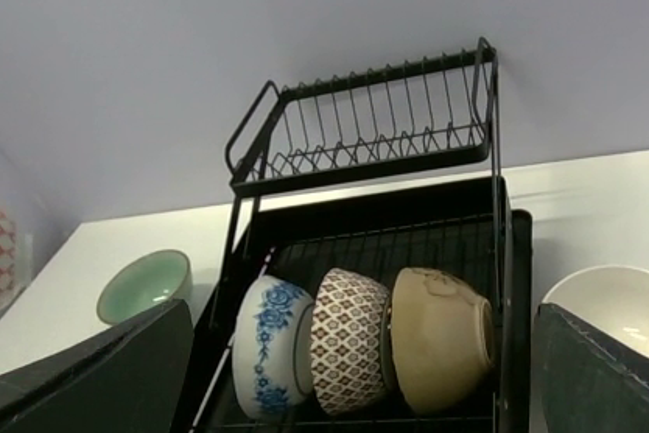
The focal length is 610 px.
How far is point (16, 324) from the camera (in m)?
0.867
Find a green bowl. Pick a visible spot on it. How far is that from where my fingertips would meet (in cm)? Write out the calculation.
Where the fingertips would meet: at (357, 316), depth ≈ 14.9 cm
Green bowl: at (157, 278), depth ≈ 76.2 cm
Ahead = object depth - fingertip depth = 76.2 - 14.9 = 61.3 cm
Right of the fingertips ≈ -27.2 cm
Down from the fingertips ≈ 2.9 cm
Distance = sqrt(ahead^2 + right^2 + down^2) = sqrt(61.3^2 + (-27.2)^2 + 2.9^2) = 67.1 cm
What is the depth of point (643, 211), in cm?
63.9
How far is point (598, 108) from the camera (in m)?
0.693
